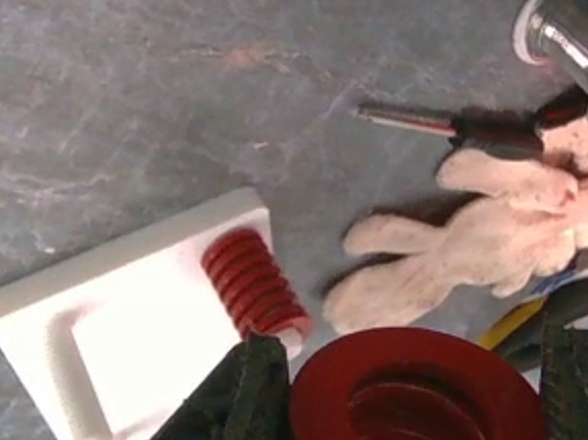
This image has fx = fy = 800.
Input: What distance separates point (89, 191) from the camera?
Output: 318 mm
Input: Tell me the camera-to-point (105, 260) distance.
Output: 341 mm
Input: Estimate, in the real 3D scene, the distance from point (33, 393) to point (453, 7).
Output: 250 mm
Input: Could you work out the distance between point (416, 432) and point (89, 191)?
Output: 244 mm
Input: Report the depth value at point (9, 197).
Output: 303 mm
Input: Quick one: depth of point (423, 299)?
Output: 502 mm
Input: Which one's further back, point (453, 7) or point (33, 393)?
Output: Point (33, 393)
